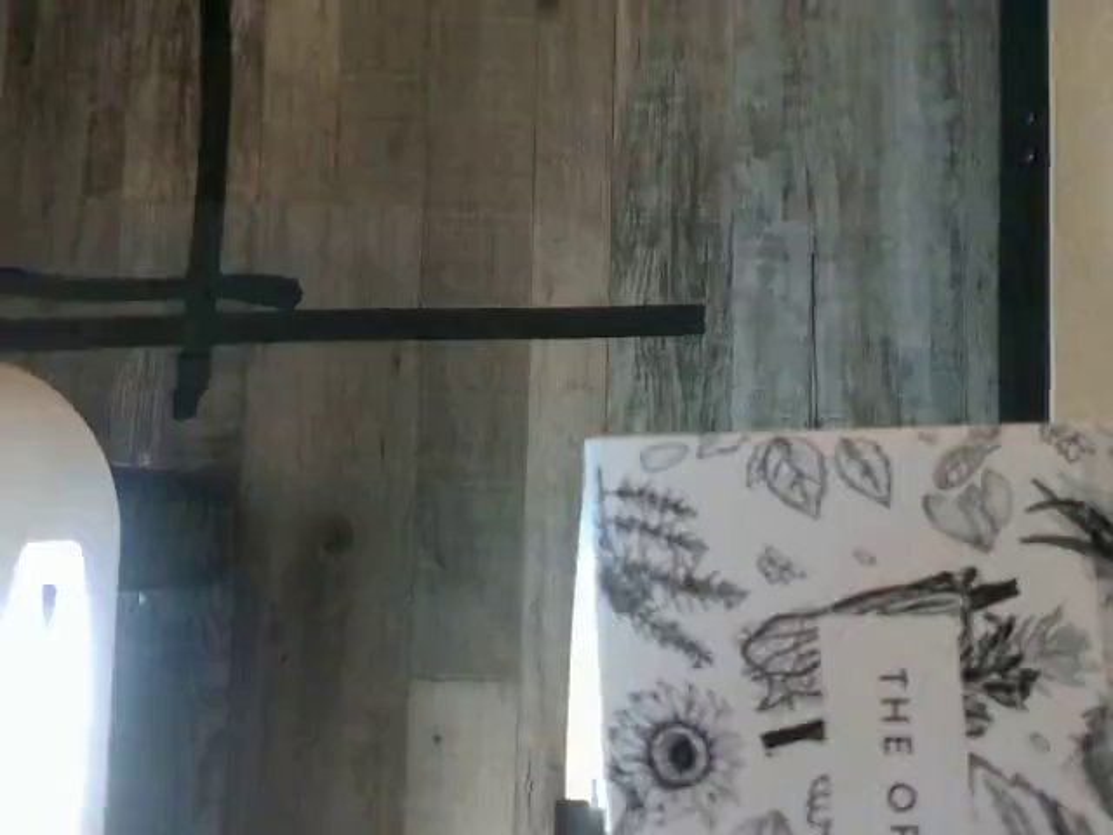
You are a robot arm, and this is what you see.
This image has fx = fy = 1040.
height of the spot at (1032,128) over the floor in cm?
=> 4.6 centimetres
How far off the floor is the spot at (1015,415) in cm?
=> 2.1 centimetres
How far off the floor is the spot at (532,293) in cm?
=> 0.0 centimetres
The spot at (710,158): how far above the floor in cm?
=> 0.0 centimetres
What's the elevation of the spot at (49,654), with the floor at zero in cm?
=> 27.7 centimetres
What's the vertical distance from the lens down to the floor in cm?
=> 60.7 centimetres
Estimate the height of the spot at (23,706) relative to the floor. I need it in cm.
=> 29.1 centimetres
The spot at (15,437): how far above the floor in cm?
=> 28.2 centimetres
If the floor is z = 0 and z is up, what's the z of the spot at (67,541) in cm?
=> 26.8 centimetres
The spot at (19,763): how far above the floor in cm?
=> 29.2 centimetres
